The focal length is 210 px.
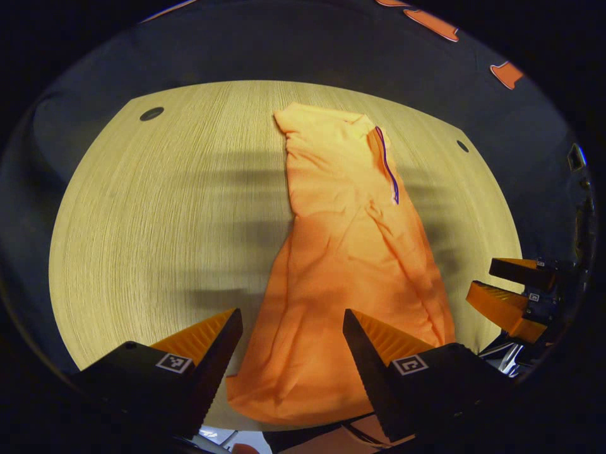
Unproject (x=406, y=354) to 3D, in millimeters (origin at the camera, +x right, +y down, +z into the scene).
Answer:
(55, 74, 74)

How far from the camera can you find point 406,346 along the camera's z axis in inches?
3.24

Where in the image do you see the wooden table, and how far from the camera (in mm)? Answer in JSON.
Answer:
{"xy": [154, 221], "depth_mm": 203}

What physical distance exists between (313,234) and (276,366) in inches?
6.37

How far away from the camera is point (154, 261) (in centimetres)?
18.4

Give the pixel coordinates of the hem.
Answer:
(293,403)

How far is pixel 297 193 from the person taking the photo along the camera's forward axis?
0.796 ft

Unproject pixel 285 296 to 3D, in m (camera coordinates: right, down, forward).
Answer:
(-0.017, 0.078, 0.188)

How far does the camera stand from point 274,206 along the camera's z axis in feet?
0.787

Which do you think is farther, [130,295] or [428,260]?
[428,260]

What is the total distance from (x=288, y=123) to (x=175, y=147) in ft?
0.622

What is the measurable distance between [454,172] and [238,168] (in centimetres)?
48.8

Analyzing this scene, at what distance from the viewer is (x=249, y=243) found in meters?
0.216

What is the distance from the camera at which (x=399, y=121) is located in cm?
40.9

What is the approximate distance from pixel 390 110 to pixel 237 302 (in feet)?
1.967

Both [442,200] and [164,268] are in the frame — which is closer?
[164,268]

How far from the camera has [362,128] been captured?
316 mm

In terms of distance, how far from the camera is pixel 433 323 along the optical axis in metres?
0.189

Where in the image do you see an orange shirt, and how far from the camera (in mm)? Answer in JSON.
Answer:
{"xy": [343, 252], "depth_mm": 215}

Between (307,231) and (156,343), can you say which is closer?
(156,343)
